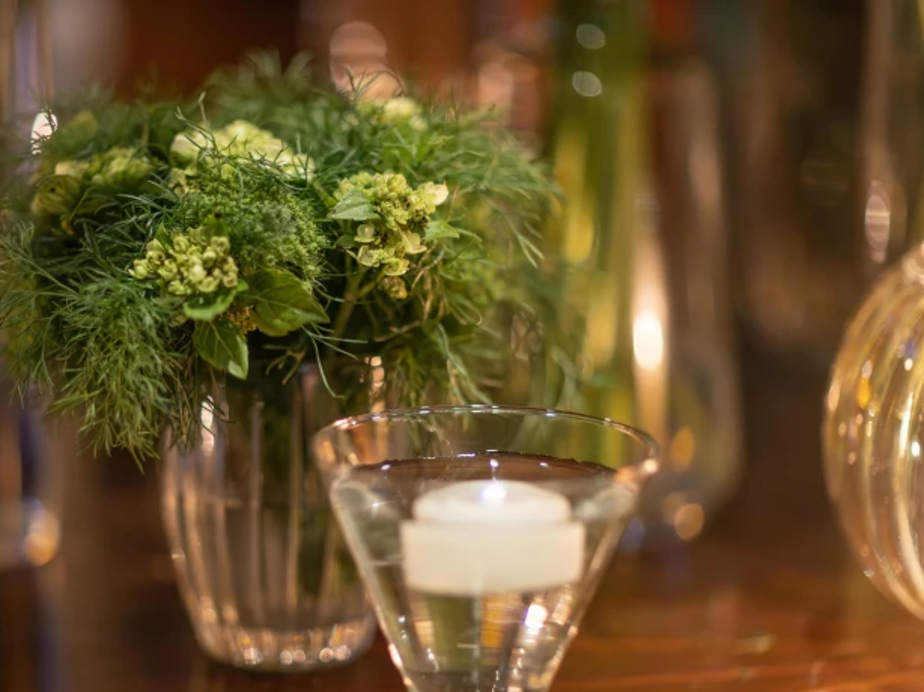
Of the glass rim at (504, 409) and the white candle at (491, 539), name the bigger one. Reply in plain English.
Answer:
The glass rim, by longest dimension.
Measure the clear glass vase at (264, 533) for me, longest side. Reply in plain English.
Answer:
I'd say 9.0 cm.
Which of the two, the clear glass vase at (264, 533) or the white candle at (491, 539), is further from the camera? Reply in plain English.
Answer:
Looks like the clear glass vase.
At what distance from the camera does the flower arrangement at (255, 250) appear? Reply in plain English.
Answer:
Looks like 57.3 cm.
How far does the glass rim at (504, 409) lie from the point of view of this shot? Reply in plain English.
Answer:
The depth is 58.5 cm.
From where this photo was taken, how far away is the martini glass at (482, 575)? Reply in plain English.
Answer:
I'd say 53.6 cm.
